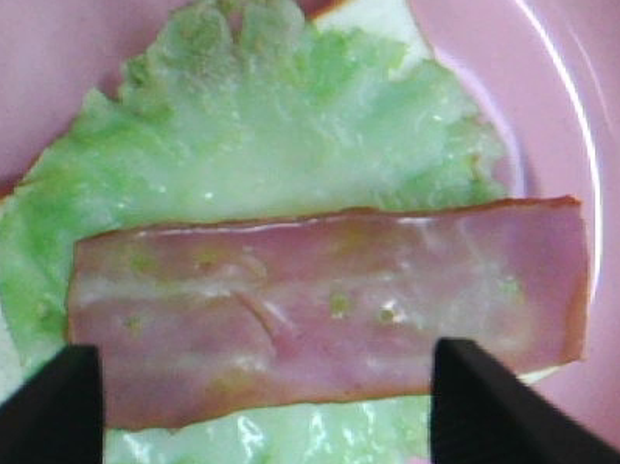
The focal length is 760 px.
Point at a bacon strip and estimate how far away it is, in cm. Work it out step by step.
Position in the image: (213, 322)
Opposite edges: (68, 334), (584, 292)
Apparent size = sqrt((584 - 68)^2 + (334 - 292)^2) = 518 px
Actual size ≈ 11.7 cm
Depth = focal length * actual size / apparent size = 760 * 11.7 / 518 = 17.2 cm
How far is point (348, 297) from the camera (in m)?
0.173
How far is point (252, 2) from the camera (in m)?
0.167
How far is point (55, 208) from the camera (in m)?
0.160
